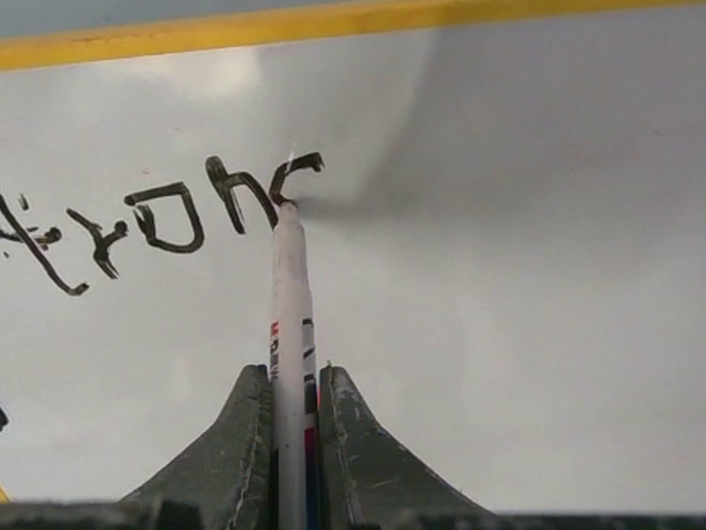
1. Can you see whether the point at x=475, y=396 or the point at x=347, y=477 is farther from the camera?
point at x=475, y=396
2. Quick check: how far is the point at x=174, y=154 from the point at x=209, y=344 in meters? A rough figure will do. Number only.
0.06
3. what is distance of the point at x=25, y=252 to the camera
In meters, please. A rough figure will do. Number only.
0.19
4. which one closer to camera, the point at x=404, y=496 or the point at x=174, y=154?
point at x=404, y=496
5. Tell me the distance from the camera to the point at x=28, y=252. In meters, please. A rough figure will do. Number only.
0.19
